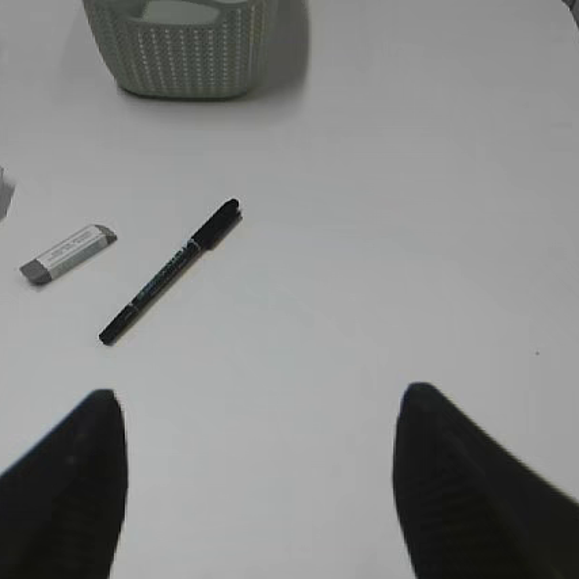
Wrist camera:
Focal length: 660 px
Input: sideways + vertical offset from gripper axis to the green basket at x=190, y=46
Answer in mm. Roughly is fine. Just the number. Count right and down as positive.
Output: (-46, -40)
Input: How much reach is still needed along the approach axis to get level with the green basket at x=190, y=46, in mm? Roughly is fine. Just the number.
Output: 426
